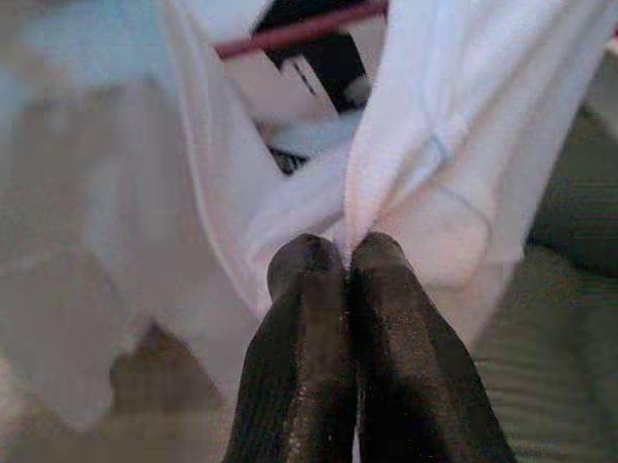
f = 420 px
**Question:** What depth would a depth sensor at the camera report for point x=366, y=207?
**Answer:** 9.1 cm

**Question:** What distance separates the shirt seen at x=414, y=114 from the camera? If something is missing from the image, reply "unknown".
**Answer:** 10.3 cm

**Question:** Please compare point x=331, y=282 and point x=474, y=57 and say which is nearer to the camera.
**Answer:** Point x=331, y=282

